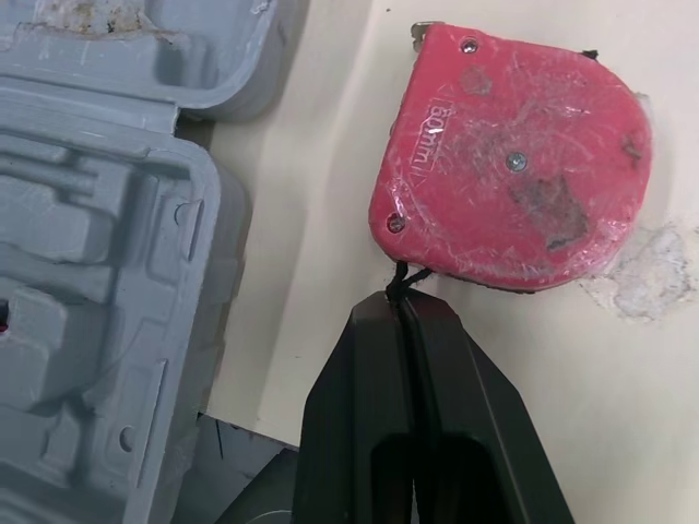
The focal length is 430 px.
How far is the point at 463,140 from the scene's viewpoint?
0.09 meters

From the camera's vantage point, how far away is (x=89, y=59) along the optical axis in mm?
124

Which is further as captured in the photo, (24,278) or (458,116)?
(24,278)

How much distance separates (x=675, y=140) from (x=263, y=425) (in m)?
0.13

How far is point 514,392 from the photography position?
0.07 m

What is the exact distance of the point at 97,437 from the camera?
0.425 feet

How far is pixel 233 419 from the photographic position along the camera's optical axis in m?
0.13

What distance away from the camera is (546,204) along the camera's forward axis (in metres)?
0.09

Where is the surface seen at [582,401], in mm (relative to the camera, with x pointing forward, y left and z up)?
(109, -59, -35)

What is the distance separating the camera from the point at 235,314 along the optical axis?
0.13 metres

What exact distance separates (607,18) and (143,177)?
13.5cm

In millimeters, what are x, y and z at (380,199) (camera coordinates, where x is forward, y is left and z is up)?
(95, -6, 14)

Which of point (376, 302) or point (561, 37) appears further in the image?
point (561, 37)

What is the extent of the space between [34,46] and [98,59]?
2.5 cm

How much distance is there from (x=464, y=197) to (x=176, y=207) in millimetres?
82

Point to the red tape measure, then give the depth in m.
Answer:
[513, 158], 0.091 m

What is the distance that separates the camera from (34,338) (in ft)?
0.41
